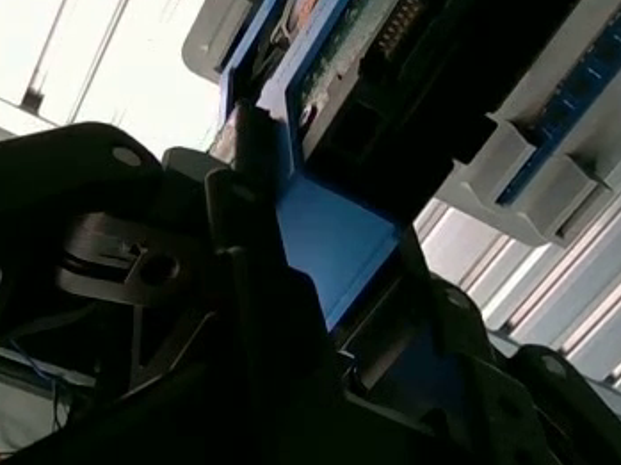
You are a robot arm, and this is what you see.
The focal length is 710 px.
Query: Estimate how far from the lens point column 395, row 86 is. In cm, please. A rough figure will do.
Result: 12 cm
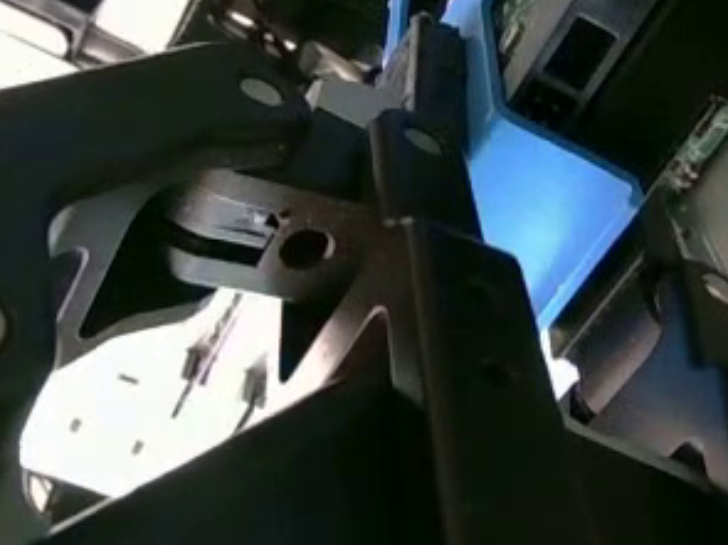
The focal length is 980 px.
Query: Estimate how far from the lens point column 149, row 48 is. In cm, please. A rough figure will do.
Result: 31 cm
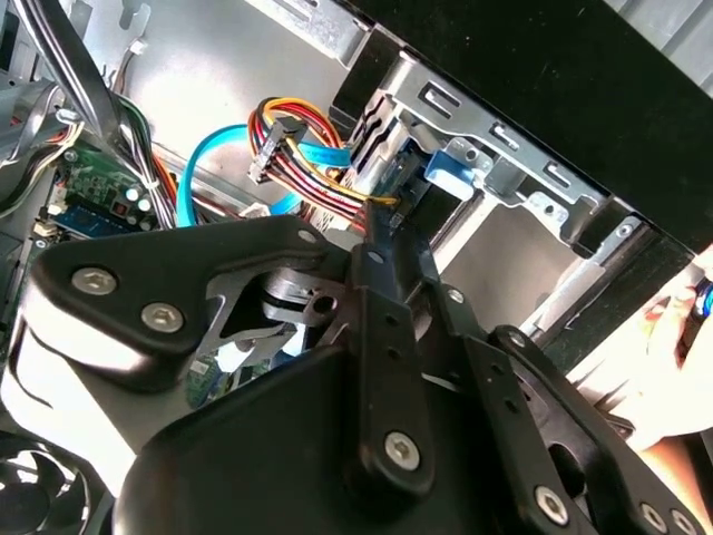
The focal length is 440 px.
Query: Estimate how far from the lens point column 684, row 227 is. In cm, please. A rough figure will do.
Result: 14 cm
